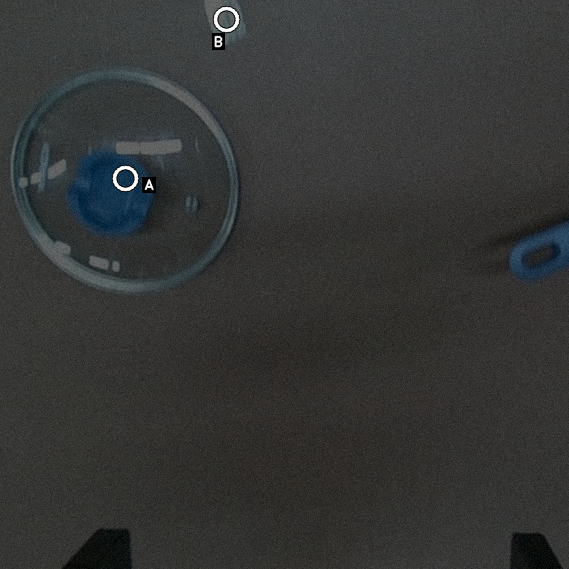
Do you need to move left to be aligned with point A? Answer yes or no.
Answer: yes
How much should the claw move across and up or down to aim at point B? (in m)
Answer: left 0.093 meters, up 0.242 meters
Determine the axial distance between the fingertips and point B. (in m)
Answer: 0.330 meters
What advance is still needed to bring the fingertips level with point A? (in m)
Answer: 0.306 meters
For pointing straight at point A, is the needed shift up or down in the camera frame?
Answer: up
